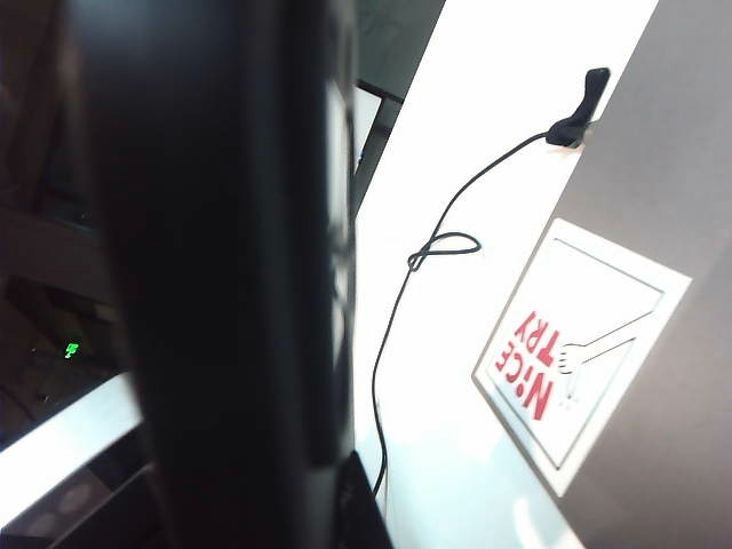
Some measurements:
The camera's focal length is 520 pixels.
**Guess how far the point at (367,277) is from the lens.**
~25.1 inches

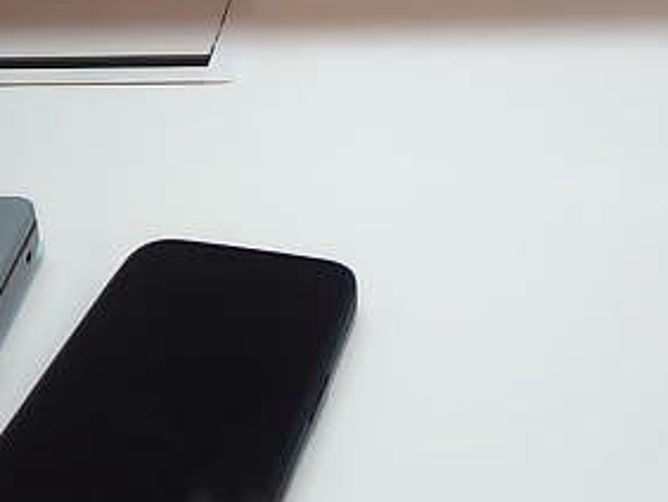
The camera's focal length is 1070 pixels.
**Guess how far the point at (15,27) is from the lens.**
~21.9 inches

